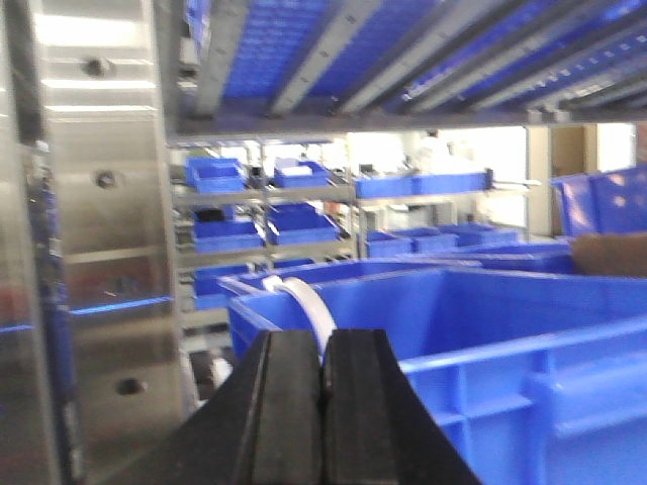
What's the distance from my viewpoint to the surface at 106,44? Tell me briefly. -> The estimated depth of the surface at 106,44 from the camera is 9.2 in.
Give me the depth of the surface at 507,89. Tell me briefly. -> The surface at 507,89 is at a depth of 38.8 in.
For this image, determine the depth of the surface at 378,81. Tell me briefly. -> The surface at 378,81 lies at roughly 33.3 in from the camera.
